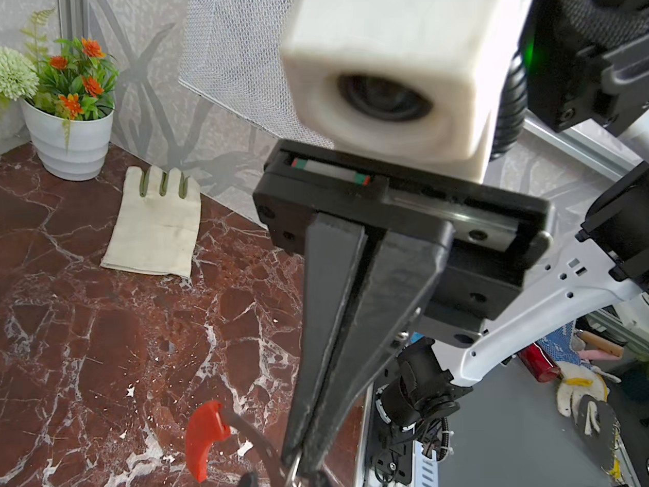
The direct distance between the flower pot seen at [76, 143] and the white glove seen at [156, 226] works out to 16 cm.
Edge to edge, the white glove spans 13 cm.
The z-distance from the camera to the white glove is 60 cm.
